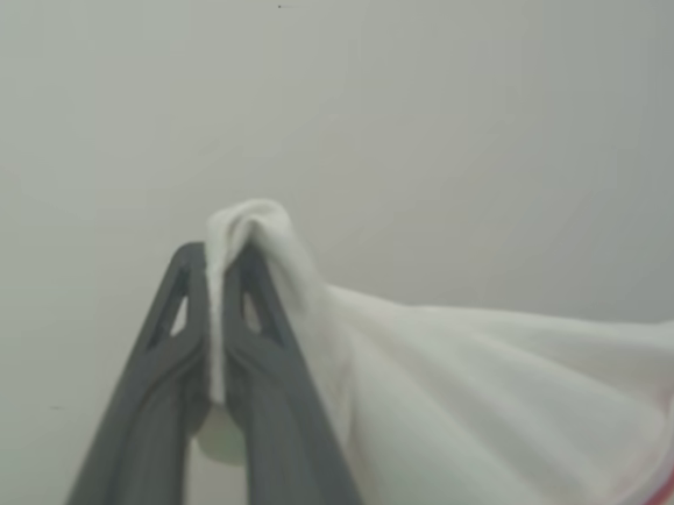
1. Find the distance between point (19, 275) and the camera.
42.0 cm.
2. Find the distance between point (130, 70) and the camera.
41.2 cm.
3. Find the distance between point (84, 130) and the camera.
40.8 cm.
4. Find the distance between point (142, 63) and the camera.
41.3 cm.
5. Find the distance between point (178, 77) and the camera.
42.5 cm.
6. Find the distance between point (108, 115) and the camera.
41.2 cm.
